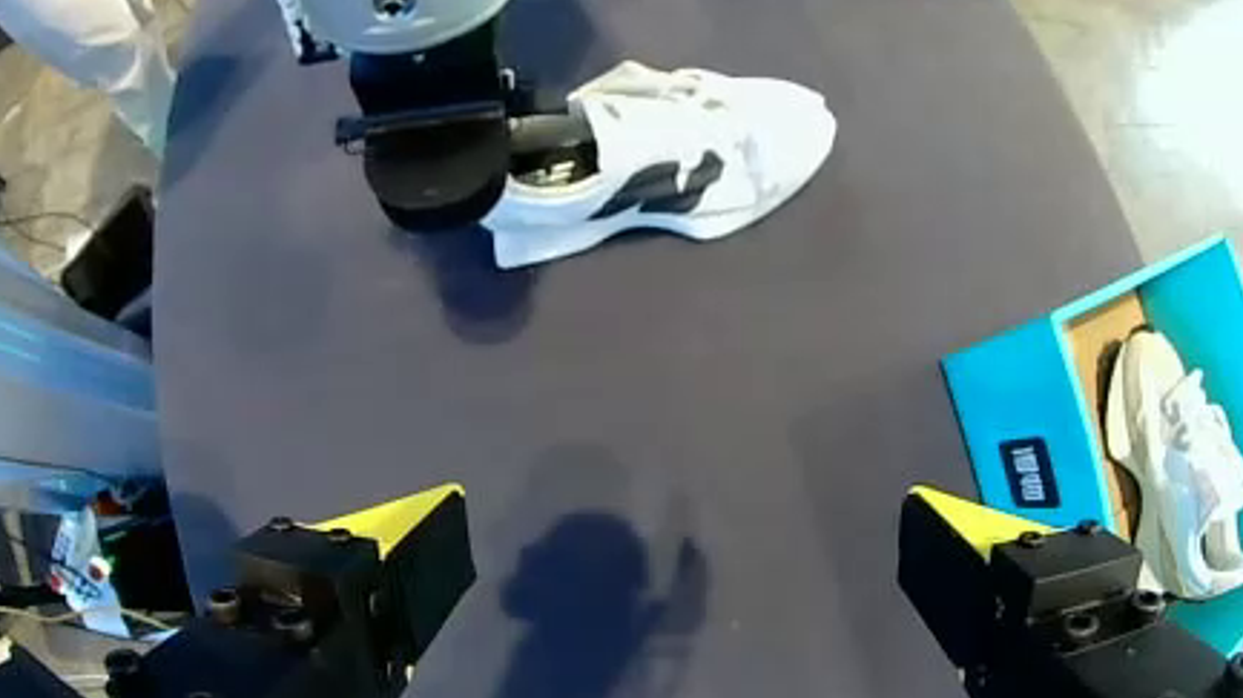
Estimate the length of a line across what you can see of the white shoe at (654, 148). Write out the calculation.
True size: about 12.7 cm
Endpoints: (642, 64), (667, 235)
Apparent size = sqrt((667 - 642)^2 + (235 - 64)^2) = 173 px
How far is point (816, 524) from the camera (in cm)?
41.4
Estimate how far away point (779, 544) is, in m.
0.406
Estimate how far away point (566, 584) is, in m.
0.373
